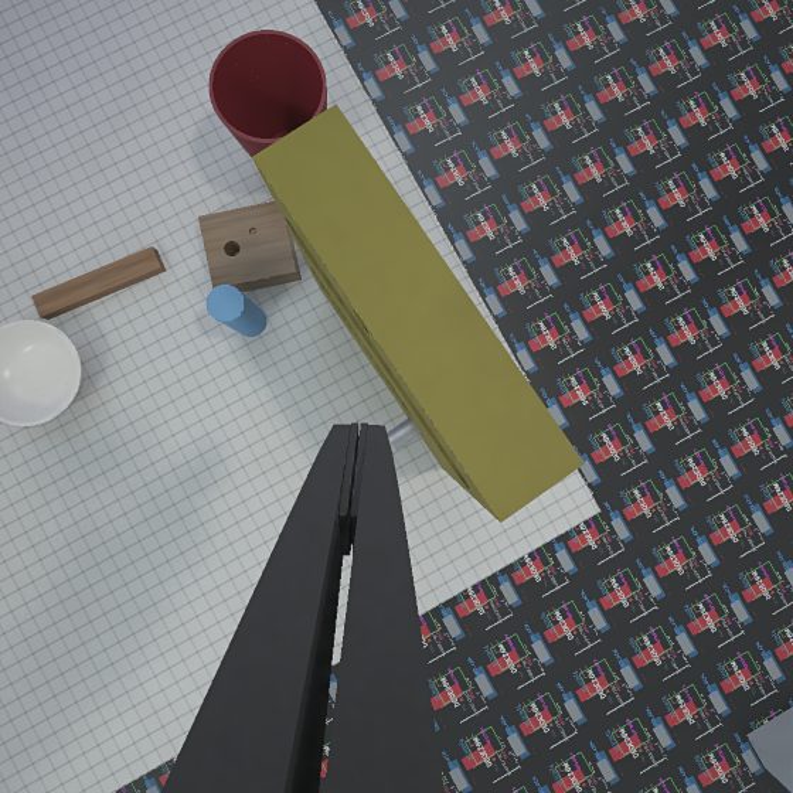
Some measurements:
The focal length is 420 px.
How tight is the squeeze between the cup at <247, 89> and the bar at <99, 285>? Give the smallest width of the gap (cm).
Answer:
12.2 centimetres.
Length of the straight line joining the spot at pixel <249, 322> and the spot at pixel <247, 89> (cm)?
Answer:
19.0 centimetres.
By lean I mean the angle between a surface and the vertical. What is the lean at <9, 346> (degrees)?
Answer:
40°.
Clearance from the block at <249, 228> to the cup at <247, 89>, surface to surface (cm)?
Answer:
1.7 centimetres.
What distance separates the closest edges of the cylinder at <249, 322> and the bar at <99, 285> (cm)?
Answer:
7.8 centimetres.
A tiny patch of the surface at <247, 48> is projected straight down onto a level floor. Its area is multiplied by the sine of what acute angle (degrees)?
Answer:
9°.
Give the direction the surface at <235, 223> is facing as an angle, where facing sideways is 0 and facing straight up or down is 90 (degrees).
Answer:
90°.
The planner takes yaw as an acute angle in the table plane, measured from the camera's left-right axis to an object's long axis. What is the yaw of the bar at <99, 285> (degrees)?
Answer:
24°.
